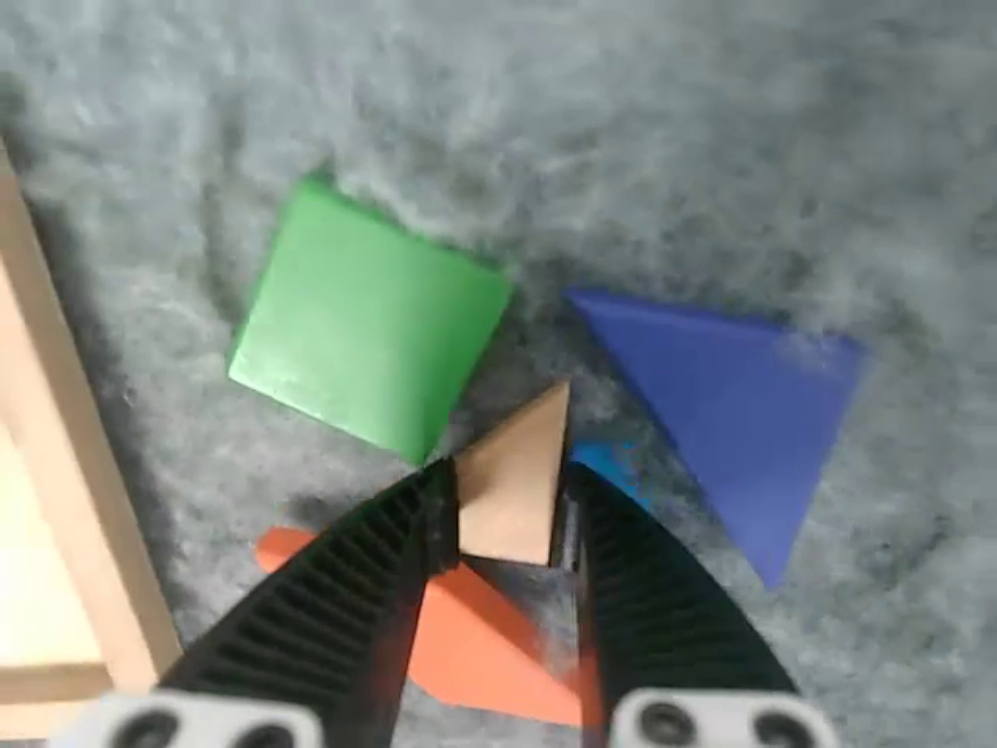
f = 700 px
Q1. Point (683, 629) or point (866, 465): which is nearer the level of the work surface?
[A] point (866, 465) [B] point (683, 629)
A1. A

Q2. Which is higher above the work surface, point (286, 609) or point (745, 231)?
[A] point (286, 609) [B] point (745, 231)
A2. A

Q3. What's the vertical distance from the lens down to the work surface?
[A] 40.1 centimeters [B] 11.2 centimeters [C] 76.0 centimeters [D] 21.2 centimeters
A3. B

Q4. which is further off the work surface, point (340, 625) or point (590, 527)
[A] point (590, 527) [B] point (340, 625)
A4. B

